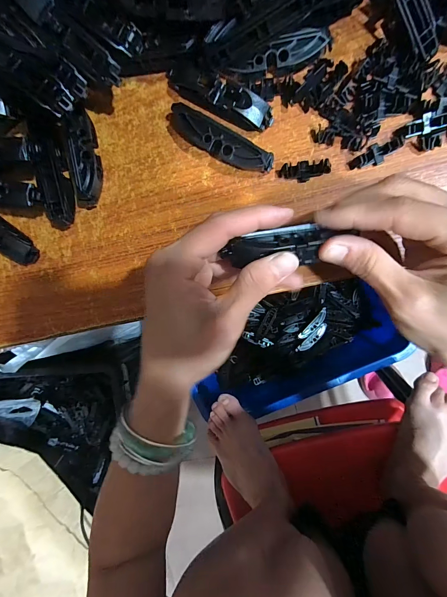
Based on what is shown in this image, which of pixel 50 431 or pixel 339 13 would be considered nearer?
pixel 339 13

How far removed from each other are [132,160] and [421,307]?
22.1 cm

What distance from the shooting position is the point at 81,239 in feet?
0.803

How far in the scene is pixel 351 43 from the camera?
0.206 m

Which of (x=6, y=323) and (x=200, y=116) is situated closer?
(x=200, y=116)

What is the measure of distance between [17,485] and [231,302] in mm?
716

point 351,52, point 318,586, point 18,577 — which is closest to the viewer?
point 318,586

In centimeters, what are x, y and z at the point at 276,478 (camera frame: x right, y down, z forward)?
(7.3, 24.8, 39.5)

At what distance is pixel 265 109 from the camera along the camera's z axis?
207 millimetres

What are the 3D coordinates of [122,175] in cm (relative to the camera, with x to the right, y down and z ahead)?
(-7.9, -9.6, 23.6)

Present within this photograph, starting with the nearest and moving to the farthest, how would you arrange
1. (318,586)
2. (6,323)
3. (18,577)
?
(318,586) < (6,323) < (18,577)

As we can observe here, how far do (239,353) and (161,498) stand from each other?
0.402m

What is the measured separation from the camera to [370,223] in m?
0.151

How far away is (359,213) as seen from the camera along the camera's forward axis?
152 millimetres

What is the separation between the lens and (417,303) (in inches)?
5.87

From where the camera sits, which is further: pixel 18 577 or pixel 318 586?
pixel 18 577

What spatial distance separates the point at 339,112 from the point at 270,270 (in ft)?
0.439

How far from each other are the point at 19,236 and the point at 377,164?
279mm

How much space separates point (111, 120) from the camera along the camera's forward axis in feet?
0.766

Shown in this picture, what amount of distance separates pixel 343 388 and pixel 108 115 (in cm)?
82.7

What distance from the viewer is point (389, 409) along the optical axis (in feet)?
1.636

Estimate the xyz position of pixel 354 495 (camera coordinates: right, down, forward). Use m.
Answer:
(0.176, 0.266, 0.386)

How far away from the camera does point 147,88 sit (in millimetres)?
227
